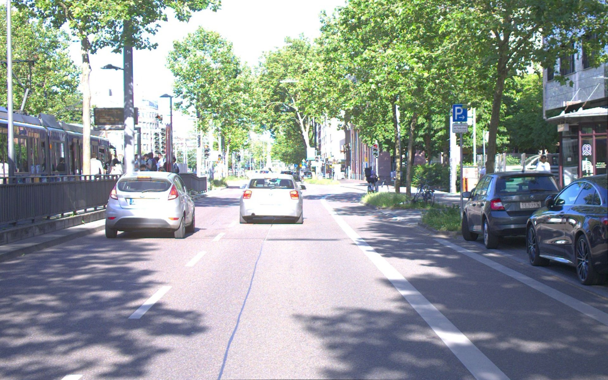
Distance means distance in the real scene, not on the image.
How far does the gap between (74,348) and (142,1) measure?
2229 centimetres

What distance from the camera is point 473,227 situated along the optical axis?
76.3 ft

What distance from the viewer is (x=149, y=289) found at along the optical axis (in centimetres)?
1371

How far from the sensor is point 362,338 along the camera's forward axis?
32.8 feet

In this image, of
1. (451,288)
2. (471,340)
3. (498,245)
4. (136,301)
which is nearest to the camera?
(471,340)

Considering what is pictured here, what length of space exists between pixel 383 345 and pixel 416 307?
8.84ft

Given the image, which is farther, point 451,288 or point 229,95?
point 229,95

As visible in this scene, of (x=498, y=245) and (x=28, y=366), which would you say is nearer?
(x=28, y=366)

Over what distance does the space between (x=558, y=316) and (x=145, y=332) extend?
443cm

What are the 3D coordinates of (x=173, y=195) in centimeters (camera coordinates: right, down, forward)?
(-267, 19, 2244)

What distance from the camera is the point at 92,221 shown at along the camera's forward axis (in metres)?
26.5

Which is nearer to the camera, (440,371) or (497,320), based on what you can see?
(440,371)

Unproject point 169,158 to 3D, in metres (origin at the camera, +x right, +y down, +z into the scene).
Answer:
(-6.55, -1.37, 53.80)

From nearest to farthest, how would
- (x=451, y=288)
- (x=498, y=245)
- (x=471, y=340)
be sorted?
1. (x=471, y=340)
2. (x=451, y=288)
3. (x=498, y=245)

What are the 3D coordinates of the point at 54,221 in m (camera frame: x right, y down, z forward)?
(-5.14, 0.73, 22.56)

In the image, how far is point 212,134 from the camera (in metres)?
78.3

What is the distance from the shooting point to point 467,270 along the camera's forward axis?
54.9ft

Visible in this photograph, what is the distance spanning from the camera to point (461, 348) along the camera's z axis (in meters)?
9.46

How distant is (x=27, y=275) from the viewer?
1528cm

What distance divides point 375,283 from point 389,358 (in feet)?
19.4

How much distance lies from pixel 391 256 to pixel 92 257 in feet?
17.2

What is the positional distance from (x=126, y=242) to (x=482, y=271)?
27.5 feet

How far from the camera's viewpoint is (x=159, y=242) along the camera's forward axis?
72.3 feet
